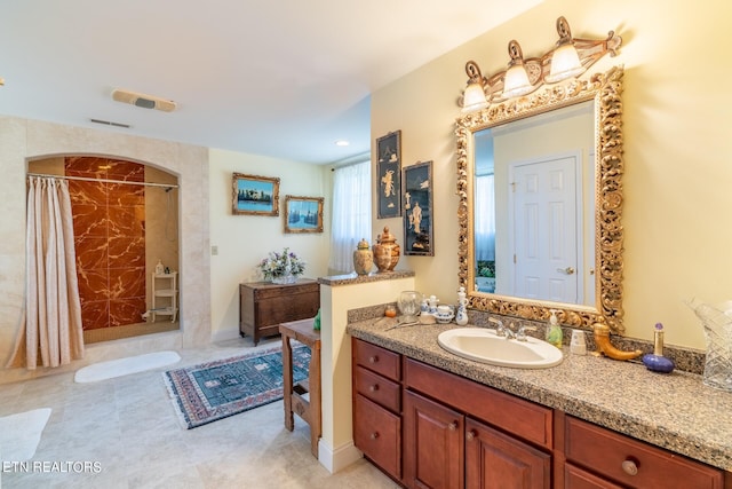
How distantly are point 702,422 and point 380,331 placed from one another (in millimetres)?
1216

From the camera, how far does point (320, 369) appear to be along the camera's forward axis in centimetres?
200

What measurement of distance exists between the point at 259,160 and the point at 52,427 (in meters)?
3.40

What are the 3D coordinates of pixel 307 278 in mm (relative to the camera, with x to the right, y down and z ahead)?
(-871, 508, 4859)

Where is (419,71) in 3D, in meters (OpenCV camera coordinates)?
(0.36, -1.16, 2.21)

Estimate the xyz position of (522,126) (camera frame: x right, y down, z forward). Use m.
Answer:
(0.81, -0.61, 1.70)

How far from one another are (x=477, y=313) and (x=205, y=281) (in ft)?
11.4

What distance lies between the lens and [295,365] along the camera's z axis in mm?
3355

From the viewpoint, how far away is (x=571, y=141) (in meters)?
1.52

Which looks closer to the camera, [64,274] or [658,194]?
[658,194]

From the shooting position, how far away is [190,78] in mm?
2348

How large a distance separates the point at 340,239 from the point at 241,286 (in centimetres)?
149

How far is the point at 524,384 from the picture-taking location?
3.77 ft

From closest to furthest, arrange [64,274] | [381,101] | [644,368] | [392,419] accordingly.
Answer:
1. [644,368]
2. [392,419]
3. [381,101]
4. [64,274]

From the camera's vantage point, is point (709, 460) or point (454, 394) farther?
point (454, 394)

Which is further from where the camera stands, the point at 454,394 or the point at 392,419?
the point at 392,419

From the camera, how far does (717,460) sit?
0.79m

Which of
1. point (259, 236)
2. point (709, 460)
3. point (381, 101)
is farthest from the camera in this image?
point (259, 236)

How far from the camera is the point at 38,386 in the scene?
2982mm

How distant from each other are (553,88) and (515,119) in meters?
0.21

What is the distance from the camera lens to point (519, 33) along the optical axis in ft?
5.59

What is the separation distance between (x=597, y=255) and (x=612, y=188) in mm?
292

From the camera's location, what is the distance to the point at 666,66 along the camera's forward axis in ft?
4.19
